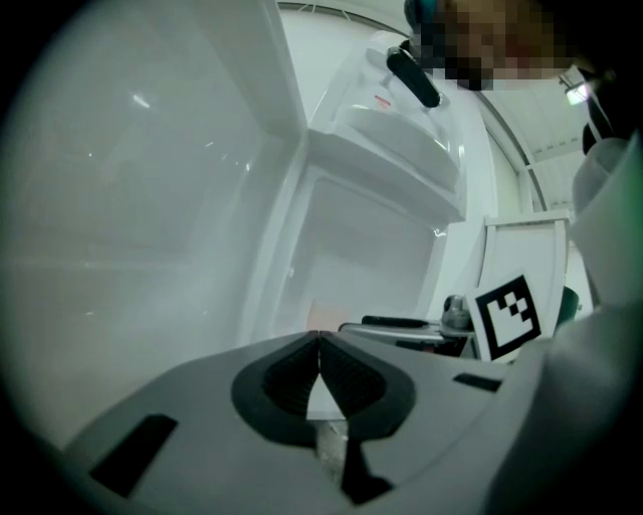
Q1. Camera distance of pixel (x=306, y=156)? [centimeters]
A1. ~17 cm.

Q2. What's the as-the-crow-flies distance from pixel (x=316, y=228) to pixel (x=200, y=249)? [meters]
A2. ~0.27 m.

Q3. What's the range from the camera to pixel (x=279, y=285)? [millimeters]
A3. ~189 mm.

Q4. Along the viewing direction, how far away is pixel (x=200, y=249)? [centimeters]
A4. ~11 cm.

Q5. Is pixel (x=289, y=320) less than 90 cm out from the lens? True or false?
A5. True.

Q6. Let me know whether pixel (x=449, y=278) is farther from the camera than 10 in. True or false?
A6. True.

